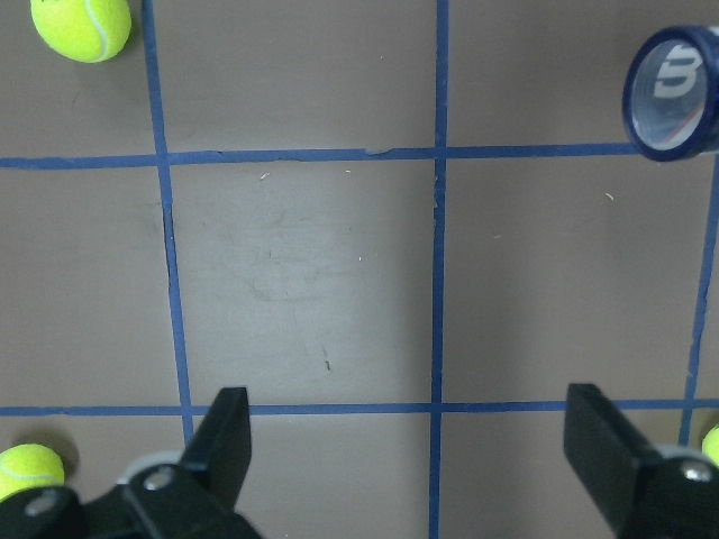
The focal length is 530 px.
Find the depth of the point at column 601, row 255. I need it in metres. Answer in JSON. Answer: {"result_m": 0.467}
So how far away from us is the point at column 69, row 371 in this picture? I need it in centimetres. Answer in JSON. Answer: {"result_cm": 49.6}
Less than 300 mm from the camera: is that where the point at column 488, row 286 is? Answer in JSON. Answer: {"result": false}
